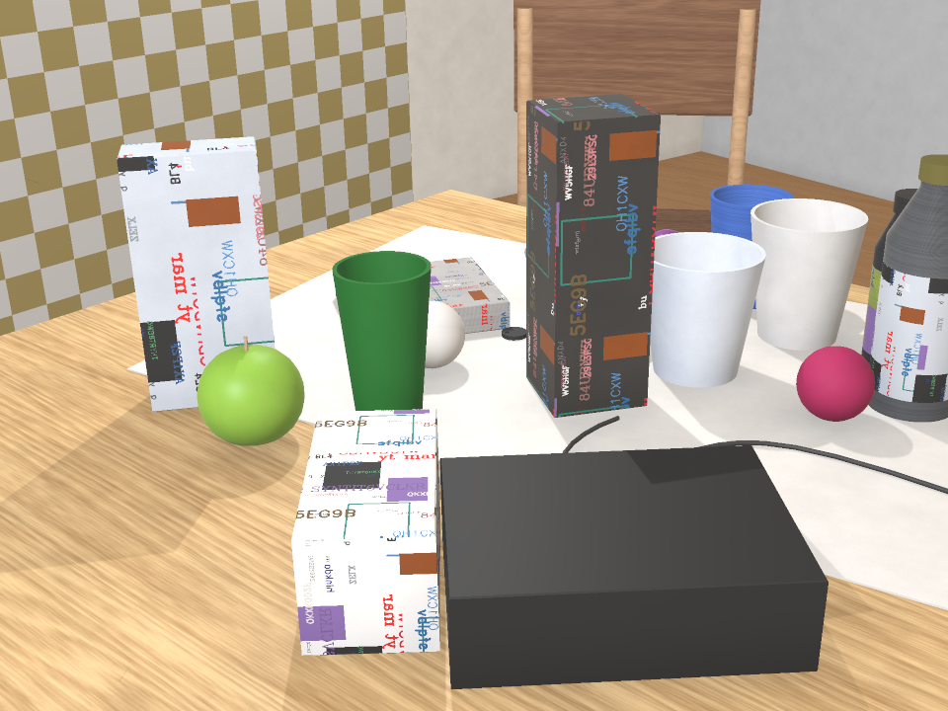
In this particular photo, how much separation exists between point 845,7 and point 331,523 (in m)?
3.58

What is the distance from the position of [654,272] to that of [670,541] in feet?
0.99

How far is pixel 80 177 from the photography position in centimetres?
110.1

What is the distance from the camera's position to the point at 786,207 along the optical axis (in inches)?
38.09

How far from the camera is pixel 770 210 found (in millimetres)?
963

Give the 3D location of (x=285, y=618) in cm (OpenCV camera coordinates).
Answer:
(-10.0, 14.0, 63.6)

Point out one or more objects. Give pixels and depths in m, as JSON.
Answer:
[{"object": "cup", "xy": [805, 269], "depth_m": 0.905}, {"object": "box", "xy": [369, 534], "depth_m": 0.581}]

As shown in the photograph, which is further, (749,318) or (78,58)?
(78,58)

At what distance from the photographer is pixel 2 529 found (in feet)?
2.37

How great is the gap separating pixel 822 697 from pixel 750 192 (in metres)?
0.56

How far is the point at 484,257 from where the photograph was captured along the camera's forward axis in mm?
1158

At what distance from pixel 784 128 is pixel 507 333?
332.5cm

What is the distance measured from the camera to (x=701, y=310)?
84.9cm

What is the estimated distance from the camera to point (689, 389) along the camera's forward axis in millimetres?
881

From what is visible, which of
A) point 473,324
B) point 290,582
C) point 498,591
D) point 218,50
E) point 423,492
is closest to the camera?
point 498,591

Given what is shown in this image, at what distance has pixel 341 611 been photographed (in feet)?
1.96

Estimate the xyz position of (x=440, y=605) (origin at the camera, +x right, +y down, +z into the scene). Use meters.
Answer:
(-0.018, 0.135, 0.644)

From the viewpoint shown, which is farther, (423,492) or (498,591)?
(423,492)
